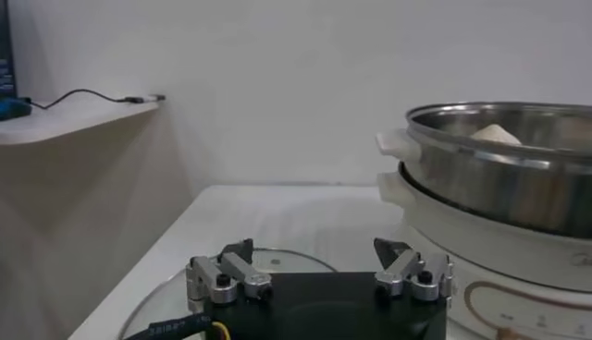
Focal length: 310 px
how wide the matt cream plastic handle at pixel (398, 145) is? 47 mm
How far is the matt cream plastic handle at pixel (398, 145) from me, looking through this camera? 351 mm
